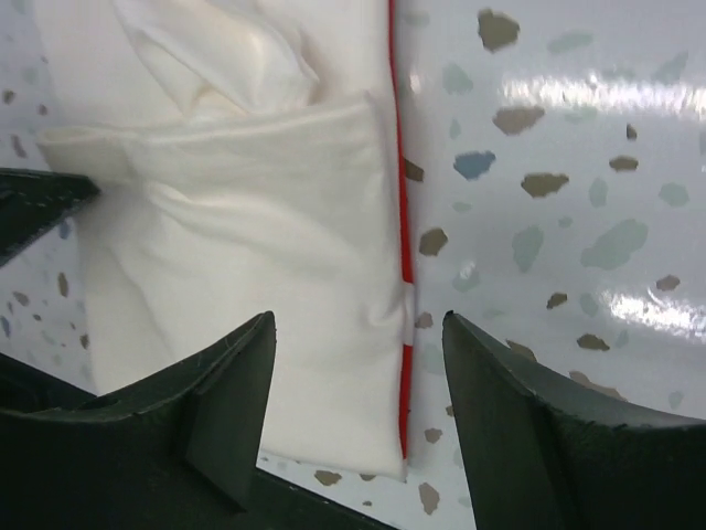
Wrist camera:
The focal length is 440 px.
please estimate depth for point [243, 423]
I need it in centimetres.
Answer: 10.8 centimetres
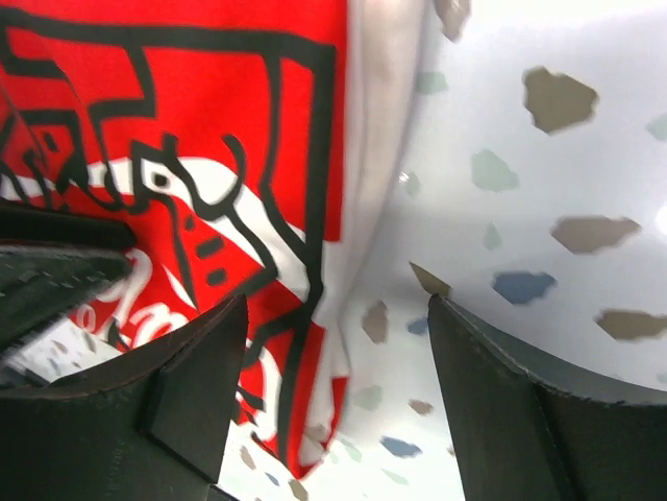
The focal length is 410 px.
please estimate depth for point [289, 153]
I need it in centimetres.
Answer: 12.7 centimetres
